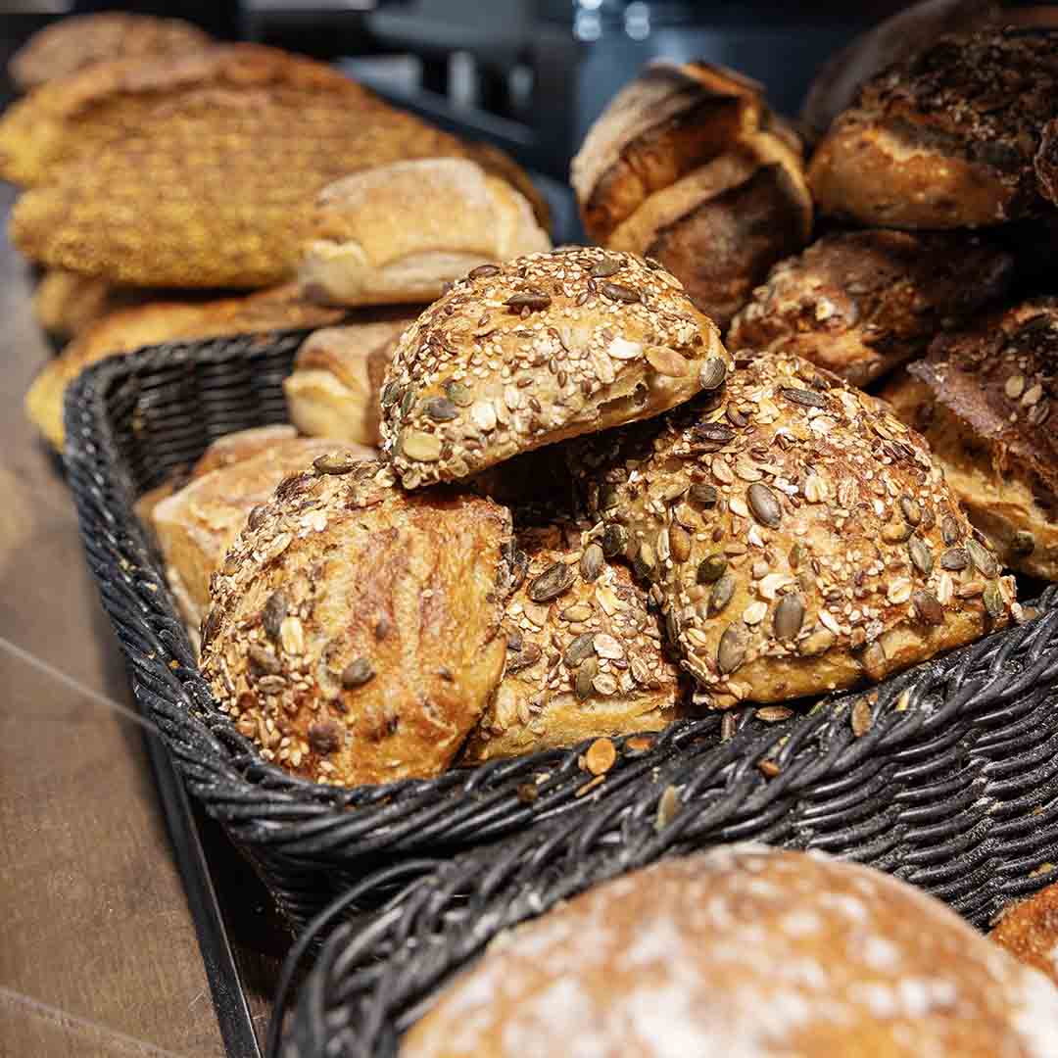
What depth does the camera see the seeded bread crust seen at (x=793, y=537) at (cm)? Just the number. 37.9
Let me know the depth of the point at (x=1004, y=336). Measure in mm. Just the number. 431
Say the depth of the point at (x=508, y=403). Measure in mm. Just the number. 372
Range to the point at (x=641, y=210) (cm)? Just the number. 49.8
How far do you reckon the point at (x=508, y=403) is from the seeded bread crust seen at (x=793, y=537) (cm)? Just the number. 7.3
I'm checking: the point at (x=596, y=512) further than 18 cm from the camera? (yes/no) yes
